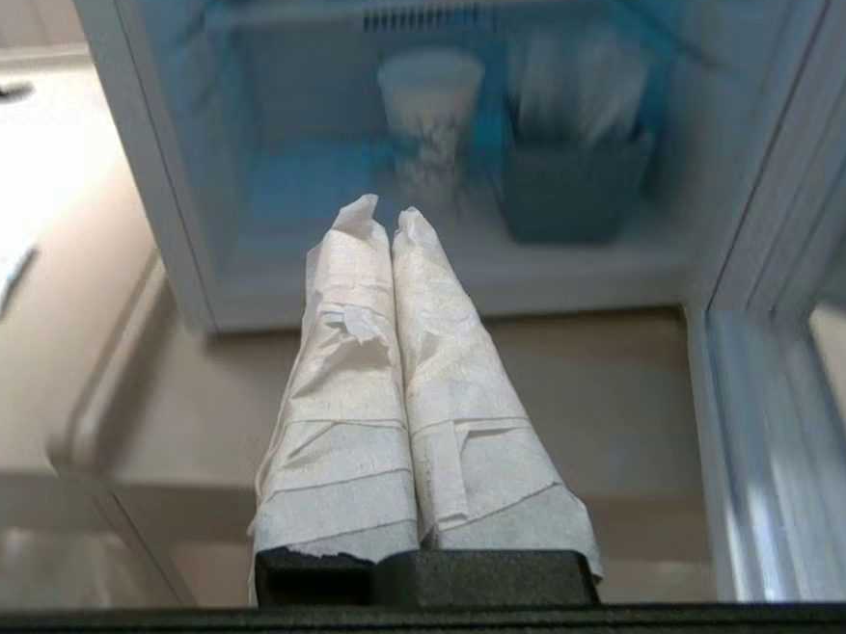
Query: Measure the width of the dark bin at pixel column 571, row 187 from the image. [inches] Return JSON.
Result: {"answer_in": 3.4}
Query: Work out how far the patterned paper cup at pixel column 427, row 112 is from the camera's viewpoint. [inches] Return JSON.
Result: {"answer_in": 17.2}
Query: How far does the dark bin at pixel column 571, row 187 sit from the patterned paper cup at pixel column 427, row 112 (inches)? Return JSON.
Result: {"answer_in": 4.4}
